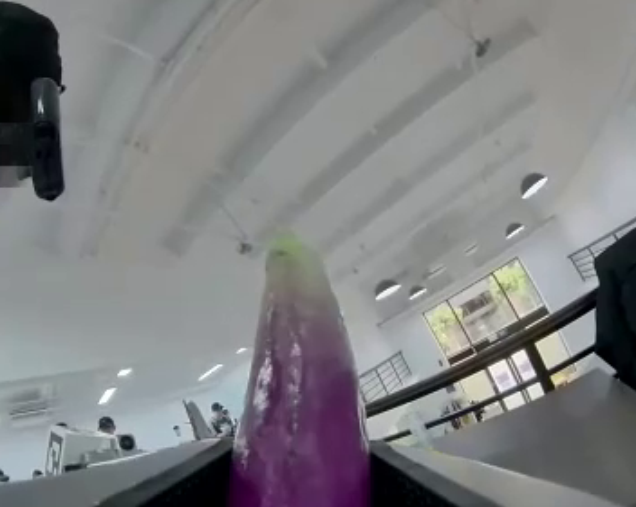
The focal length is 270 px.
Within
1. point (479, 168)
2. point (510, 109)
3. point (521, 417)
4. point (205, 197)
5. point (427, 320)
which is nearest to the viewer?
point (521, 417)

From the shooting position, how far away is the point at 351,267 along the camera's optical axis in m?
6.26

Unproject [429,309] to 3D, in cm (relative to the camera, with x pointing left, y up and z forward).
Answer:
(-333.9, -158.3, 777.8)

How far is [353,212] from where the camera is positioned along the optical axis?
4966mm

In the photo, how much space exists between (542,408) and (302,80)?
301.8 centimetres

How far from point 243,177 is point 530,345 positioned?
2986 mm

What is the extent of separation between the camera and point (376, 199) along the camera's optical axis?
4.92 m

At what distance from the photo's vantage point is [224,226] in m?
3.74

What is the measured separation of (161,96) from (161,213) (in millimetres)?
1504

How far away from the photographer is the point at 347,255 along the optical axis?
229.89 inches

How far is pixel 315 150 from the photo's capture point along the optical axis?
3.49 m

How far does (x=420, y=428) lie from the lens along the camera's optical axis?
0.90 metres

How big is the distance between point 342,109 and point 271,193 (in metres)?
1.41

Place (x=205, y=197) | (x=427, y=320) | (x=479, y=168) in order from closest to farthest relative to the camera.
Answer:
(x=205, y=197) < (x=479, y=168) < (x=427, y=320)

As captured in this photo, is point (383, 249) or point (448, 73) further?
point (383, 249)

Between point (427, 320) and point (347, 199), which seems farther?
point (427, 320)

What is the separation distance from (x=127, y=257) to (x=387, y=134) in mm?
3719

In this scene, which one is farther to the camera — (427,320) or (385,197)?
(427,320)

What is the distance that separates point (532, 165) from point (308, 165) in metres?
5.34

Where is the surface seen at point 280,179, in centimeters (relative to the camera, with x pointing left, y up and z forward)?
(47.7, 98.2, 362.0)

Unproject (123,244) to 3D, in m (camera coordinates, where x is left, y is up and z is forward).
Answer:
(2.313, 0.194, 2.886)

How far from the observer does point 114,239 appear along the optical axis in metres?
2.71

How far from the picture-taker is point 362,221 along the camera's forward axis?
514.2 centimetres
